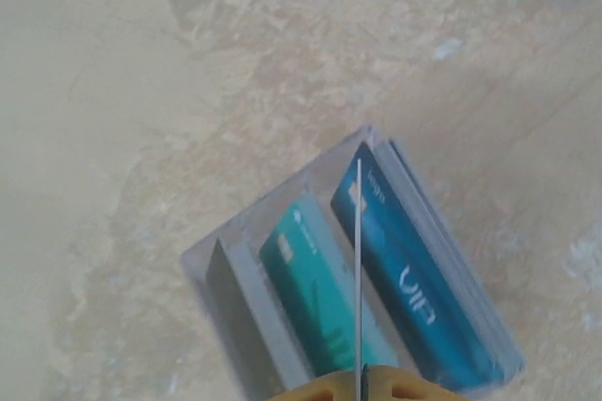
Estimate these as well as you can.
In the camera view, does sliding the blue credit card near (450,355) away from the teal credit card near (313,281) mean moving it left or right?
right
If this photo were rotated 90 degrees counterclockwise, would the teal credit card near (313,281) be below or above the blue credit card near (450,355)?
below
